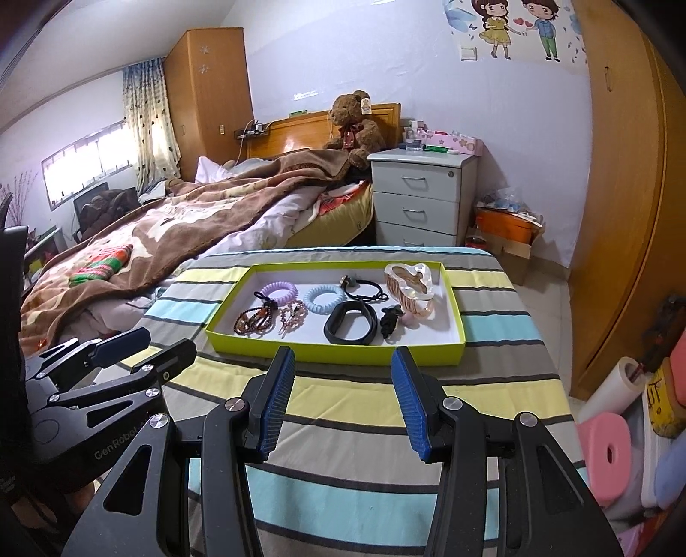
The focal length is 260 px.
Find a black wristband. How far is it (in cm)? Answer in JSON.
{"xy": [339, 312], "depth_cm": 30.3}
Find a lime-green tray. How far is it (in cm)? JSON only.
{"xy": [449, 352], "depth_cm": 22.7}
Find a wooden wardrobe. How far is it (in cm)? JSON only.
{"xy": [220, 101], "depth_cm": 164.9}
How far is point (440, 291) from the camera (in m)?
0.335
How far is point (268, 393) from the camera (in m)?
0.084
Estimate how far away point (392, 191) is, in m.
1.043
